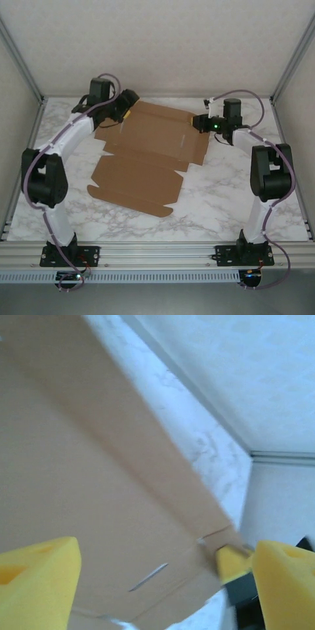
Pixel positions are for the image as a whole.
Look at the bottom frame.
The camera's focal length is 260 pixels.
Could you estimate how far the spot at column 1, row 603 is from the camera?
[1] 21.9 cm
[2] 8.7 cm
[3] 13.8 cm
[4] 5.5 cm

4

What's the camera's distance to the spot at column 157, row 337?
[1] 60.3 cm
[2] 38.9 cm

2

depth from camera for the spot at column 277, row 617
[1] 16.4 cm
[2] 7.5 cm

2

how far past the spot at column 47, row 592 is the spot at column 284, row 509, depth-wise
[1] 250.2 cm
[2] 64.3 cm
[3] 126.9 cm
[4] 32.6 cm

2

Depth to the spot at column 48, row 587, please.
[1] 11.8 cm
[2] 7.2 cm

2

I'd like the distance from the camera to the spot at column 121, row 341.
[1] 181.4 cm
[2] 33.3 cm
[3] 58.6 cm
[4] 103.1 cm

2

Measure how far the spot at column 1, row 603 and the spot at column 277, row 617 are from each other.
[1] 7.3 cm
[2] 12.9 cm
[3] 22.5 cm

1

